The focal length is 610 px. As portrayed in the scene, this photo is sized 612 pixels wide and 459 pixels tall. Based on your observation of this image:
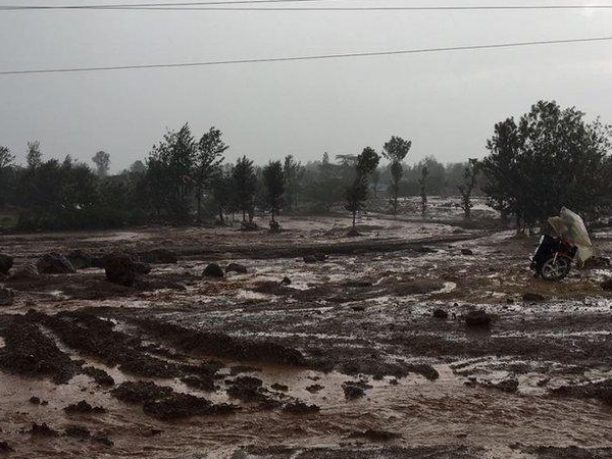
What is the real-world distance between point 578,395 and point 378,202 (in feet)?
233

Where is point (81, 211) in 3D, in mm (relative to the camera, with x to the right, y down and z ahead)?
(-15971, -1267, 42688)

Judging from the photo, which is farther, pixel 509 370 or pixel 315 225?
pixel 315 225

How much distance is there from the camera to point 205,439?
470cm

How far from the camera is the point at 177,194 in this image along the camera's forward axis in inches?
1993

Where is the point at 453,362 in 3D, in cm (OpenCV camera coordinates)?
(167, 152, 710)

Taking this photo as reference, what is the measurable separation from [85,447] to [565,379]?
465 cm

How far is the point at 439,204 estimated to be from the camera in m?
70.7

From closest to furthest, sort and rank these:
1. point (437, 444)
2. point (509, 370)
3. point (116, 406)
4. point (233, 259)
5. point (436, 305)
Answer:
point (437, 444), point (116, 406), point (509, 370), point (436, 305), point (233, 259)

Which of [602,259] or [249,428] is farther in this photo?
[602,259]

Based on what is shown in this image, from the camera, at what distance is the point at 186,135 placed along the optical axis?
51.4 meters

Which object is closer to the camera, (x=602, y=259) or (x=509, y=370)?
(x=509, y=370)

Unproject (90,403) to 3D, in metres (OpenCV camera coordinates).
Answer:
(-2.03, 1.63, 5.61)

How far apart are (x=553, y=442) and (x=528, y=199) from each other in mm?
29021

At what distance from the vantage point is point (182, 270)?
18.1 metres

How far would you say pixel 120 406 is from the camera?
5.51 meters

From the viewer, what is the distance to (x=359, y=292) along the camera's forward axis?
1324 cm

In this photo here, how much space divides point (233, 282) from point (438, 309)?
22.1 feet

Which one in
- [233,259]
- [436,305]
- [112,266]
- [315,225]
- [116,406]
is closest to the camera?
[116,406]

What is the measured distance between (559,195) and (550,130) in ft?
11.9

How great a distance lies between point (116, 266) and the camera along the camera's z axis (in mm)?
14312

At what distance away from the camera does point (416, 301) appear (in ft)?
38.8

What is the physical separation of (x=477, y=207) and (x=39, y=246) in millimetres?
48870
